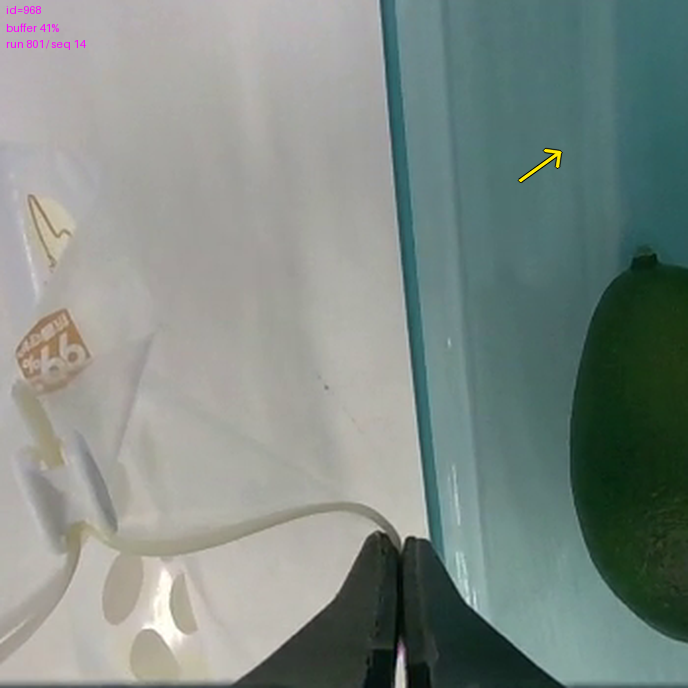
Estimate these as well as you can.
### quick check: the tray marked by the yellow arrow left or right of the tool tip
right

